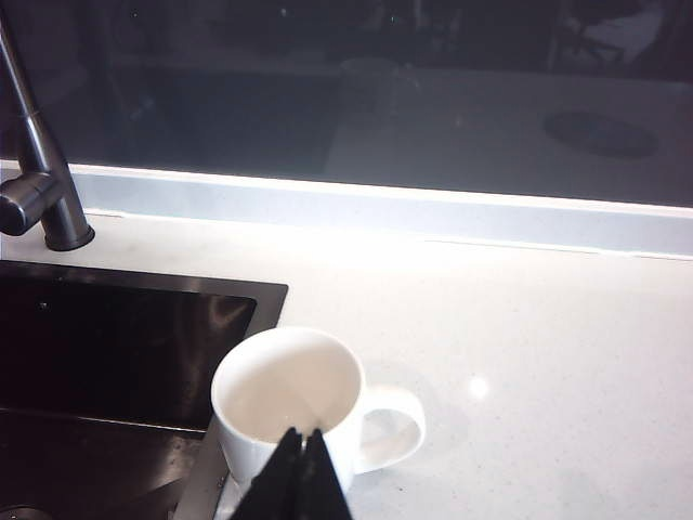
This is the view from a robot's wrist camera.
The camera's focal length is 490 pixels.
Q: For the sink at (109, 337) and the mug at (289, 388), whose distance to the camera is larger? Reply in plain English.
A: The sink is more distant.
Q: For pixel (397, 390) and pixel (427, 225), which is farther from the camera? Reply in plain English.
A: It would be pixel (427, 225).
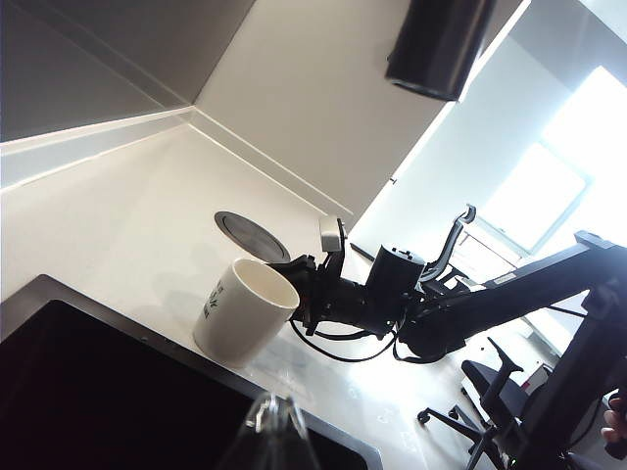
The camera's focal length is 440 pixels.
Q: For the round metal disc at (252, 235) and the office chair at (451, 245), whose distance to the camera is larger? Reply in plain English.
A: The office chair is more distant.
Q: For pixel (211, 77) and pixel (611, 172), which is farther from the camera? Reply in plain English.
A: It would be pixel (611, 172).
